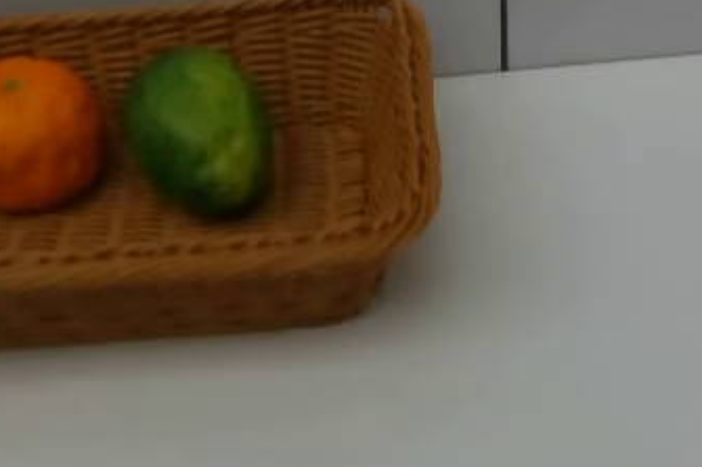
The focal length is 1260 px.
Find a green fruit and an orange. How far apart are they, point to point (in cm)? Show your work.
Green fruit: at (200, 130), depth ≈ 55.5 cm
Orange: at (19, 130), depth ≈ 56.9 cm
Offset across the image ≈ 8.2 cm
Depth offset = 56.9 - 55.5 = 1.4 cm
Total distance = √(offset across the image² + depth offset²) = √(8.2² + 1.4²) = 8.3 cm
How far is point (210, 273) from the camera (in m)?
0.470
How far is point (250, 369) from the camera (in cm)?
52.4
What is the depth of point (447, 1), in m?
0.636
